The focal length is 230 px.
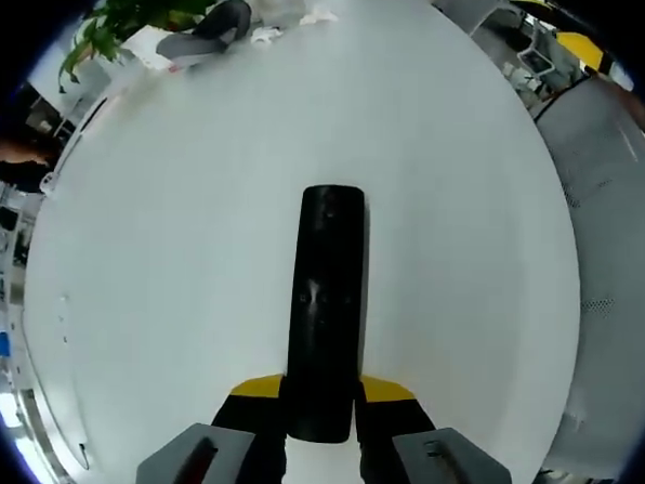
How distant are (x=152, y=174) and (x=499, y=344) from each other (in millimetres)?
324

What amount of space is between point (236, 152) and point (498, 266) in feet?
0.70

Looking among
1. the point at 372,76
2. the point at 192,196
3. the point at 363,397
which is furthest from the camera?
the point at 372,76

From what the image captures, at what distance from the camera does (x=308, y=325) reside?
10.5cm

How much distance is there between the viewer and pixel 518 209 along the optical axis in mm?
133

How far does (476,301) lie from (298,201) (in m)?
0.13

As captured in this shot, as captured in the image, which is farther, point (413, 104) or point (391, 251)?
point (413, 104)

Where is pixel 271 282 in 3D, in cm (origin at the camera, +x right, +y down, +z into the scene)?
(-3.1, 2.4, 13.3)

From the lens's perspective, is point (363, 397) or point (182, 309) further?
point (182, 309)

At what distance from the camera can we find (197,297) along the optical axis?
0.441 ft

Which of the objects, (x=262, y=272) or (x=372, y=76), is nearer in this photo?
(x=262, y=272)

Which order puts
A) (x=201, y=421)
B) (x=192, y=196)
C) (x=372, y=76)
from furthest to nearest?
(x=372, y=76)
(x=192, y=196)
(x=201, y=421)

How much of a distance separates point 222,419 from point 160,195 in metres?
0.18

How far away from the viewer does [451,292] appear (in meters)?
0.12

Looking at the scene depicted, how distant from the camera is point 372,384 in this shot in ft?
0.28

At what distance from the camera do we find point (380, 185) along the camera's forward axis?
14.5cm

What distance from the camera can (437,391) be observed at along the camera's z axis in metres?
0.10

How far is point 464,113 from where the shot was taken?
0.535 feet

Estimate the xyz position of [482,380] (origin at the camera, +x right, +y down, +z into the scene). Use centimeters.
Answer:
(10.6, 8.8, 10.2)

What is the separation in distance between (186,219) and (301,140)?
0.10 m

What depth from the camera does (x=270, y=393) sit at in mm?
78

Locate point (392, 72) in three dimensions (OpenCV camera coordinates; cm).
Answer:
(7.2, -18.2, 18.4)

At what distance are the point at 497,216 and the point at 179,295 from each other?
0.24 meters
